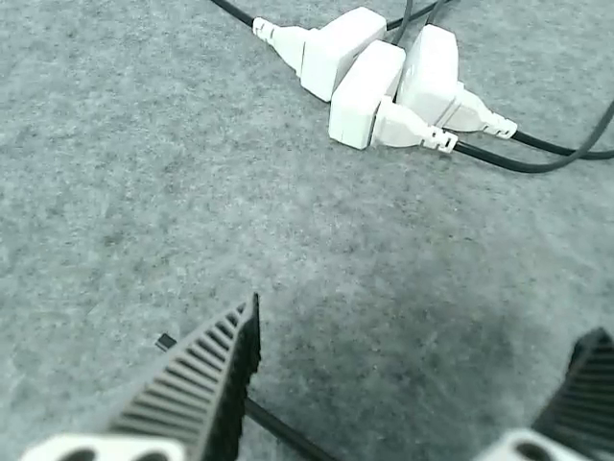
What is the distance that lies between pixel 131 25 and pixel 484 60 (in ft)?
0.480

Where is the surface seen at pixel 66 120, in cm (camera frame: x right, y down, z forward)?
(-8.5, -4.1, 16.2)

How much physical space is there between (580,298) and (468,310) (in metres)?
0.044

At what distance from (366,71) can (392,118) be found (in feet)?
0.069

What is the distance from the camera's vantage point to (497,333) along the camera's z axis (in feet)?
0.502

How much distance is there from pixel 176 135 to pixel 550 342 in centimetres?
15.5

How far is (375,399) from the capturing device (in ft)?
0.470

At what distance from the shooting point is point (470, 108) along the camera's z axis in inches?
6.60

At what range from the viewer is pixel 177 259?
150 millimetres

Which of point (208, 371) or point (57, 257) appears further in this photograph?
point (57, 257)

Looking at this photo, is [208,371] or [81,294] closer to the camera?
[208,371]

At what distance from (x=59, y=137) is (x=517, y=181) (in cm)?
17.3

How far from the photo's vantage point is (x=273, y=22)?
0.187 meters

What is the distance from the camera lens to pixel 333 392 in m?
0.142

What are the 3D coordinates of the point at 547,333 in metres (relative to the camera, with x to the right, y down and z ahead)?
(0.089, 0.037, 0.155)

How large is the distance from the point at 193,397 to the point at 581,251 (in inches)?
5.98

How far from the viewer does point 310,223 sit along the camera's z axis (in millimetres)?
157

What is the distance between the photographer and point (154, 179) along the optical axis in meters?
0.158

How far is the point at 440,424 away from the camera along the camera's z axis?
0.144 metres

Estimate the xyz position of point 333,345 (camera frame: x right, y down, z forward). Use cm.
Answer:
(1.2, 3.9, 14.6)
